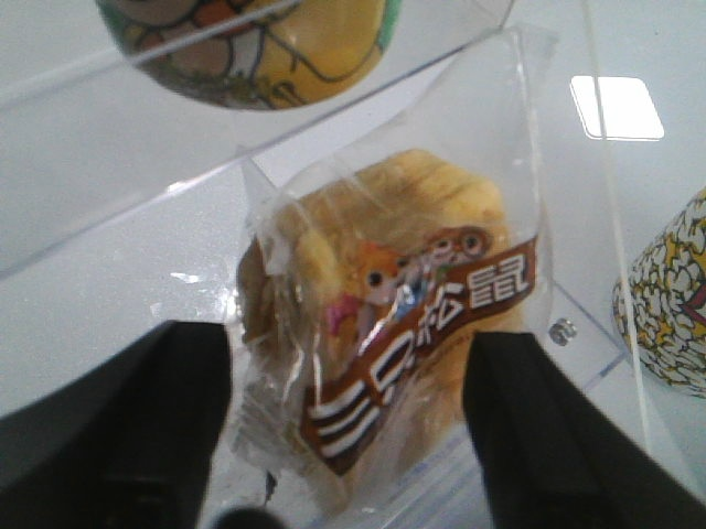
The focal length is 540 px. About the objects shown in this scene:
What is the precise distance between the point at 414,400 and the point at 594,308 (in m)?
0.233

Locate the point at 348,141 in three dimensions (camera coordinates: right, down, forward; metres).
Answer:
(-0.004, -0.068, 0.372)

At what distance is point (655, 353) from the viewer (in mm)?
288

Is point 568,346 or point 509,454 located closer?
point 509,454

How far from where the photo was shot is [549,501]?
7.1 cm

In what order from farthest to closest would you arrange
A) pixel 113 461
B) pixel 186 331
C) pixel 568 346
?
pixel 568 346, pixel 186 331, pixel 113 461

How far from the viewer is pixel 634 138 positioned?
400mm

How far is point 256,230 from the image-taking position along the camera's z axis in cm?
13.6

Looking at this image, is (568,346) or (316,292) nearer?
(316,292)

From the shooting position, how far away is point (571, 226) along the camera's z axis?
35.1 centimetres

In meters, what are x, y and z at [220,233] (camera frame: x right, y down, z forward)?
(-0.080, -0.004, 0.324)

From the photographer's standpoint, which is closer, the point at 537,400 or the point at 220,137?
the point at 537,400

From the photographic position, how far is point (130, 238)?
316 mm

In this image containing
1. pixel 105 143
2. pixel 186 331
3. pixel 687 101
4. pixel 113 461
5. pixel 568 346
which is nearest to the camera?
pixel 113 461

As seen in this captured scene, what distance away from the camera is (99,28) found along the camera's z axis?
0.406 m

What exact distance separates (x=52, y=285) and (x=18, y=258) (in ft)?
0.091

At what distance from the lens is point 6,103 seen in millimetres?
359

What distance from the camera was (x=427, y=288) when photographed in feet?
0.389

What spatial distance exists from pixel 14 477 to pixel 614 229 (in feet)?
1.176

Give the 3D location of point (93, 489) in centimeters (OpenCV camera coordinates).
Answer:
(-3.5, 3.4, 7.4)

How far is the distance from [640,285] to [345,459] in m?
0.233

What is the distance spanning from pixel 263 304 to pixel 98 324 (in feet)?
0.638

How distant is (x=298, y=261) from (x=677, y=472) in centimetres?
26.3
